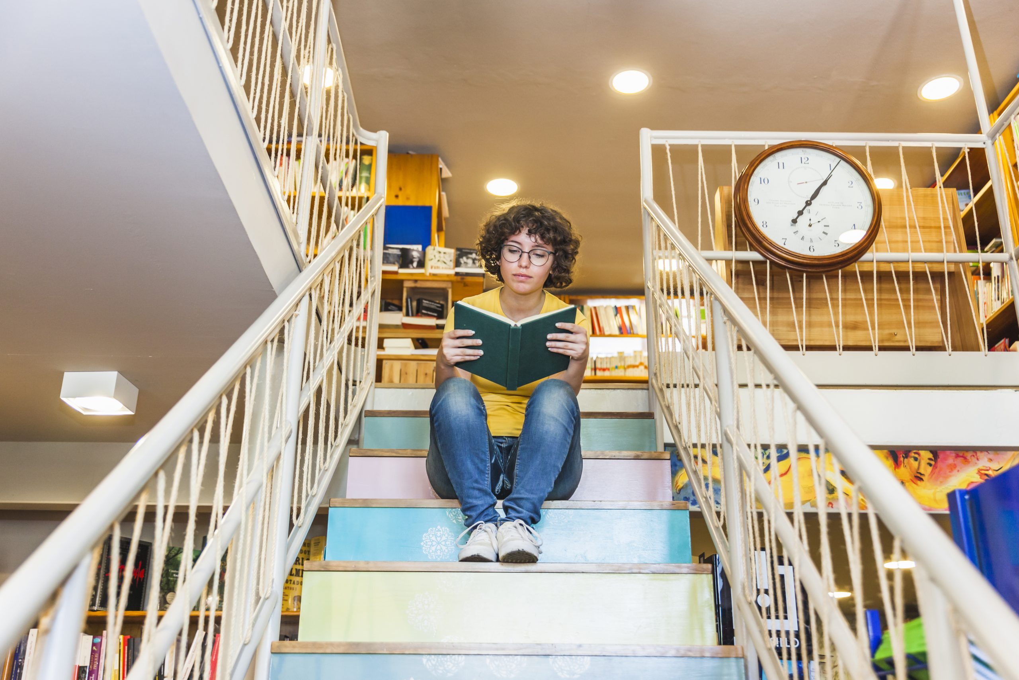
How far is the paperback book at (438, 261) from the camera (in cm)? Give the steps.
Edges: (425, 260), (455, 260)
Physical size: about 15.1 cm
Size in the image = 455 - 425 = 30 px
Focal length: about 820 px
Depth = focal length * physical size / size in the image = 820 * 15.1 / 30 = 412.7 cm
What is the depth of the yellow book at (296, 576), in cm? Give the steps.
Edges: (319, 536), (285, 612)
Physical size: about 33.6 cm
Size in the image = sqrt((319 - 285)^2 + (612 - 536)^2) = 83 px
Depth = focal length * physical size / size in the image = 820 * 33.6 / 83 = 332.0 cm
